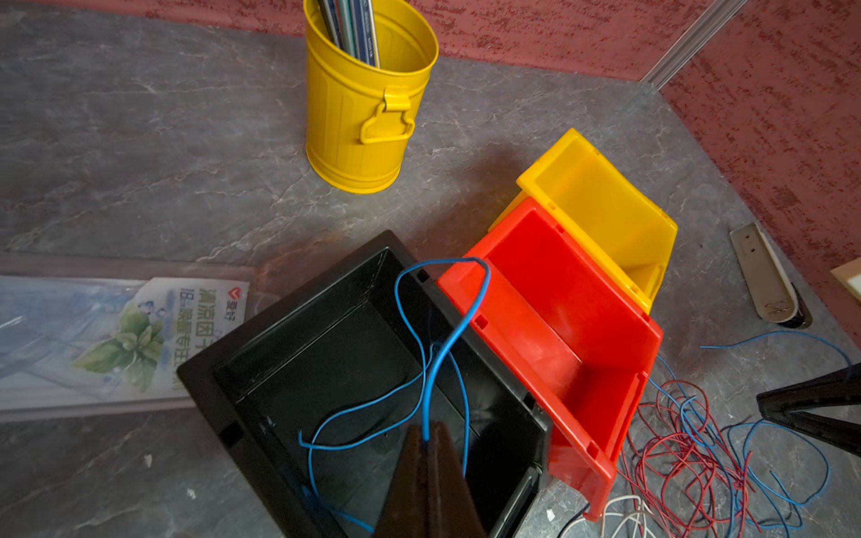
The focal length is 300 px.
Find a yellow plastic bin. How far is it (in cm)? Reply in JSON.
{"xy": [363, 99], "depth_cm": 20.4}
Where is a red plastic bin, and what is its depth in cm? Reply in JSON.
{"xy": [557, 320], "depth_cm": 28.1}
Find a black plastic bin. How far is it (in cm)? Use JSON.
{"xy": [327, 350], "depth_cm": 21.5}
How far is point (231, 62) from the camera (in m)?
0.30
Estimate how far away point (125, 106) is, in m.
0.25
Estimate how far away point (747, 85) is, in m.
0.57
